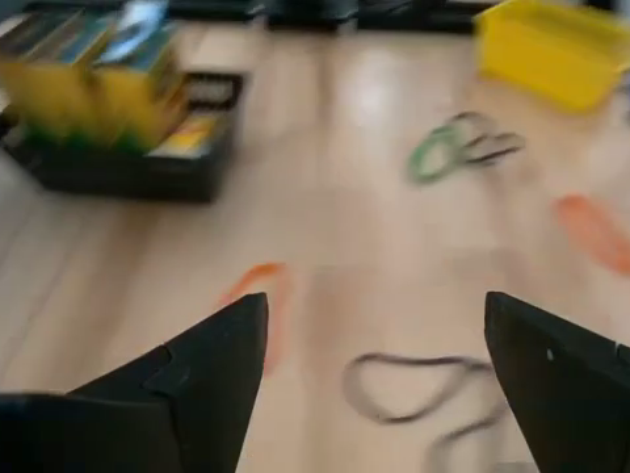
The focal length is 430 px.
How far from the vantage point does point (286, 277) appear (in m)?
0.273

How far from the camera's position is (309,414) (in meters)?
0.215

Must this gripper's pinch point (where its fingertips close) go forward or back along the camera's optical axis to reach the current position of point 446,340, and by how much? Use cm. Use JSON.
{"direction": "forward", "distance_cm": 13.3}

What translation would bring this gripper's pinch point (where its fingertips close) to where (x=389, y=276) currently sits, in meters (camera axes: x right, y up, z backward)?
(0.032, -0.006, -0.165)

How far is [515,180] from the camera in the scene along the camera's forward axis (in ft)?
1.115

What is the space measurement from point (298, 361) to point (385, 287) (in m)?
0.073

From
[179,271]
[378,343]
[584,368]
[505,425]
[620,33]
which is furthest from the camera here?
[620,33]

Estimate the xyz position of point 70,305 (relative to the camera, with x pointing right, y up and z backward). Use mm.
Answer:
(-144, -41, -258)

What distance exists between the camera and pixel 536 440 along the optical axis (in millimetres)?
81

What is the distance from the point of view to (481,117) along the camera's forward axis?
1.315 feet

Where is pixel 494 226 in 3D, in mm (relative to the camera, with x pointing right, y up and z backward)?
(132, 7, -304)

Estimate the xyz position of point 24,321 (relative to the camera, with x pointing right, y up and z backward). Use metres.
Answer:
(-0.166, -0.049, -0.251)

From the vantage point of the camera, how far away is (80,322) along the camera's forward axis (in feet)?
0.822

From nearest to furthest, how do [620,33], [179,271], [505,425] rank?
[505,425]
[179,271]
[620,33]

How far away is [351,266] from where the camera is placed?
279 millimetres

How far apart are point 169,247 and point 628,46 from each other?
1.610 ft

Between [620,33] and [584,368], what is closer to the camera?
[584,368]

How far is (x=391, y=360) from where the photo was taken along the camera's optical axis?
235 mm

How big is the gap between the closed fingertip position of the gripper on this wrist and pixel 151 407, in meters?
0.065

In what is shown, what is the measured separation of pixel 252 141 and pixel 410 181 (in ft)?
0.454

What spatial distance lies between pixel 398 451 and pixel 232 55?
42.7 cm

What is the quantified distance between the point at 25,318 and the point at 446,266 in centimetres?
25.7

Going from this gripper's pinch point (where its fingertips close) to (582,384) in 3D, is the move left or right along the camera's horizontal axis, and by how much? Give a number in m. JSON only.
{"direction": "right", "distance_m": 0.028}

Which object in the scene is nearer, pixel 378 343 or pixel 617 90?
pixel 378 343

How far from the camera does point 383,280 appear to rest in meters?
0.271

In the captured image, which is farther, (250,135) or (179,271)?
(250,135)

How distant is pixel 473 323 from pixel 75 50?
288mm
